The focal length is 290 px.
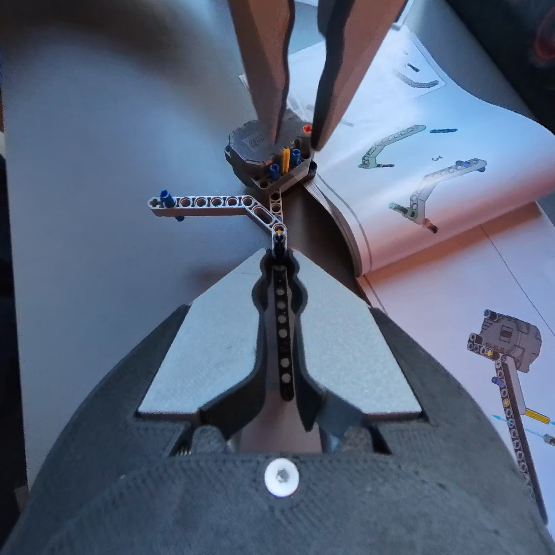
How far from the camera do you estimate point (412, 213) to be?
15.8 cm

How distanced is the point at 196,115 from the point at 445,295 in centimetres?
21.6

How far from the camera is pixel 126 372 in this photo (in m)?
0.073

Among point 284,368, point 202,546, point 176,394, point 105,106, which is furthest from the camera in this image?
point 105,106

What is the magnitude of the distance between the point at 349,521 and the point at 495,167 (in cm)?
18.9

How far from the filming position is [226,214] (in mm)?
155

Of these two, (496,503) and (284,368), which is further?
(284,368)

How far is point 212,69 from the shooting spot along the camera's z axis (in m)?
0.230

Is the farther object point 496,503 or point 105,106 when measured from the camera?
point 105,106

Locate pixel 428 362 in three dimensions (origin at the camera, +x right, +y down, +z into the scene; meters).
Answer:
(0.040, 0.023, 0.076)

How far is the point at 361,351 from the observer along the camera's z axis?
0.079 metres

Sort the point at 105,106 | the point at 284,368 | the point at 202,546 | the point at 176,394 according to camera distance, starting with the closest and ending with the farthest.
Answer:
the point at 202,546 < the point at 176,394 < the point at 284,368 < the point at 105,106

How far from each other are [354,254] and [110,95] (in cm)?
22.8

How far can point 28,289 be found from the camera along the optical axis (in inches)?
7.55

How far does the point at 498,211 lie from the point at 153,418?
198 mm

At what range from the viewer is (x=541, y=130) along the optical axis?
0.535ft

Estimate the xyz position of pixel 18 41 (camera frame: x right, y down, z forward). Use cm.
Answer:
(-22.0, -20.1, 25.0)

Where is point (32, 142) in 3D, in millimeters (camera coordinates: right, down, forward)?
(-186, -102, 222)

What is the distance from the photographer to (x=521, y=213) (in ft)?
0.598

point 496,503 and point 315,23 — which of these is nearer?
point 496,503

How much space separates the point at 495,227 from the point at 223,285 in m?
0.179

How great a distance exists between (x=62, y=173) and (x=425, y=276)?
0.263 m

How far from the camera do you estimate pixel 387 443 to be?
58 mm
